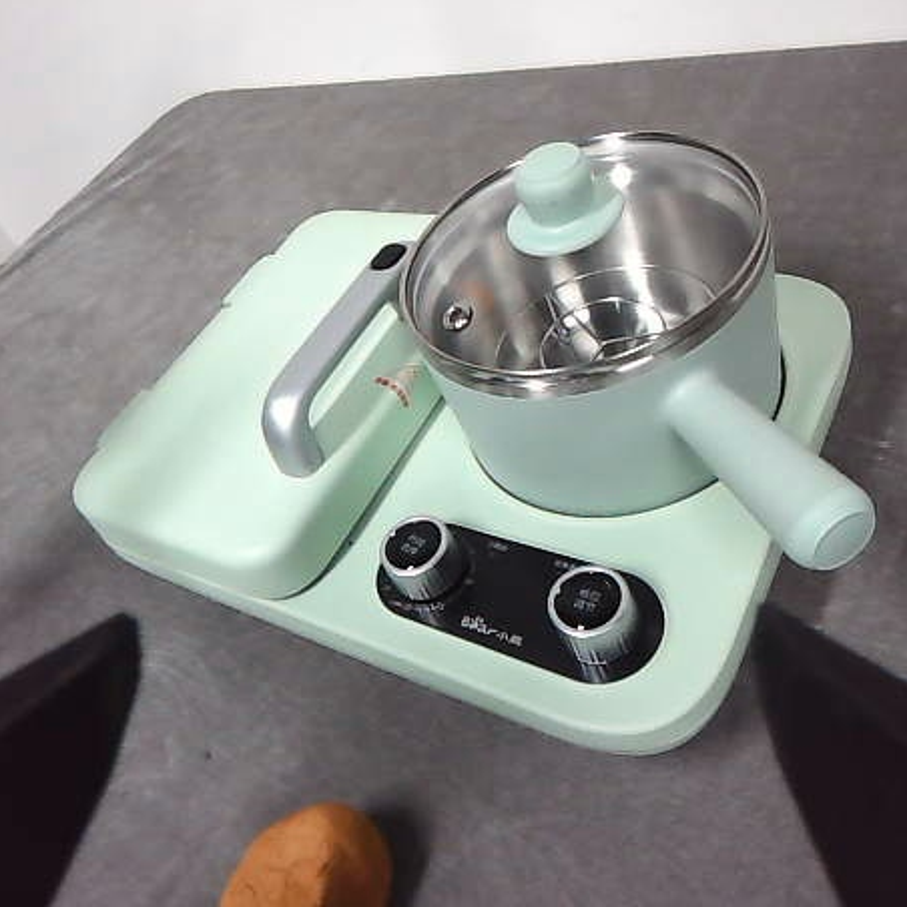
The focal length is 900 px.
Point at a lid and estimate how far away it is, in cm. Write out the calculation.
Location: (600, 255)
Edge pixels: (416, 331), (760, 187)
Size in the image = sqrt((760 - 416)^2 + (331 - 187)^2) = 373 px
Real size: about 15.4 cm
Depth = focal length * real size / size in the image = 900 * 15.4 / 373 = 37.2 cm
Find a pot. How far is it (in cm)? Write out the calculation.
Location: (586, 299)
Edge pixels: (561, 510), (628, 133)
Size in the image = sqrt((628 - 561)^2 + (510 - 133)^2) = 383 px
Real size: about 17.5 cm
Depth = focal length * real size / size in the image = 900 * 17.5 / 383 = 41.1 cm
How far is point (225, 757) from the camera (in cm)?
44.9
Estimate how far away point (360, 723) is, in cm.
43.6
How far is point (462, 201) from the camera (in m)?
0.42
